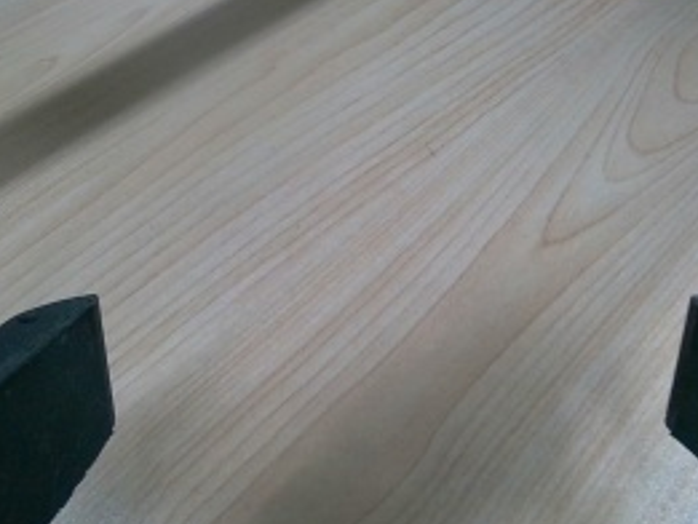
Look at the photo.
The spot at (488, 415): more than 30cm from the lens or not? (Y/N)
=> N.
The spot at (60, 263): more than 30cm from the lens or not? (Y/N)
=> N.
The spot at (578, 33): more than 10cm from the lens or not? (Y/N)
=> Y.
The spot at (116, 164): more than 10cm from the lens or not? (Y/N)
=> Y.
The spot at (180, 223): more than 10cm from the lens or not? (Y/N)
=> Y.
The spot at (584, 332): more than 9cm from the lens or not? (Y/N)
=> Y.
